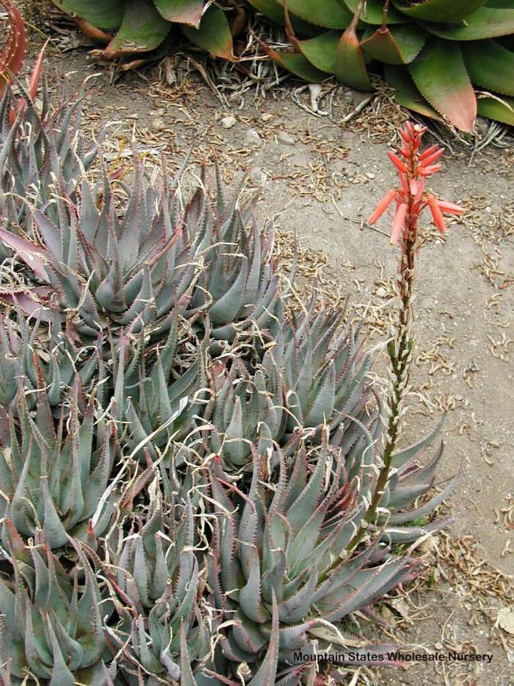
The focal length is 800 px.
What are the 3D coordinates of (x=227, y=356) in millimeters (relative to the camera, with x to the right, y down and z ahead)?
(-81, 37, 2166)

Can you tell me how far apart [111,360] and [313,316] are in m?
0.79

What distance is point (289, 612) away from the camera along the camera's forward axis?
1786 mm

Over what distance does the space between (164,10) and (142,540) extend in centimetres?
267

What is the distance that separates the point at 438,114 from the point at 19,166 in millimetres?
2031

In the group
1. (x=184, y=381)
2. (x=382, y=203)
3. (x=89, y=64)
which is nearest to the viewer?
(x=382, y=203)

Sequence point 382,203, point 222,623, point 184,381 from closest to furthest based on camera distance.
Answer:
point 382,203
point 222,623
point 184,381

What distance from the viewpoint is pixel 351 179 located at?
3541 mm

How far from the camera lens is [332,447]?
2068 mm

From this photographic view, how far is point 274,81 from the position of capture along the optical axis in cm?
384

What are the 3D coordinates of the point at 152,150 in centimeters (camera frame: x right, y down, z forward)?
(-43, -79, 330)

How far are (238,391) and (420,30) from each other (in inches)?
92.5

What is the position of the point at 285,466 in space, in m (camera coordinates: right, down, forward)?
(0.07, 0.30, 1.97)

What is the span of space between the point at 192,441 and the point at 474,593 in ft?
3.17

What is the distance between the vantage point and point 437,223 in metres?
1.31

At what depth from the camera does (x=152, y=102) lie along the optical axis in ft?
12.3

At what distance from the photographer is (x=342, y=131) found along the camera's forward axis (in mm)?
3723

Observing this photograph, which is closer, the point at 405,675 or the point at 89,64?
the point at 405,675

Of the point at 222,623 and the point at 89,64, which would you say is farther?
the point at 89,64

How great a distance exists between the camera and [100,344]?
80.8 inches

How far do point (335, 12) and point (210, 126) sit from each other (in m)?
0.78

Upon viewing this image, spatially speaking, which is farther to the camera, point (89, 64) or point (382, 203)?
point (89, 64)

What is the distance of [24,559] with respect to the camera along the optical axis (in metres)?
1.73
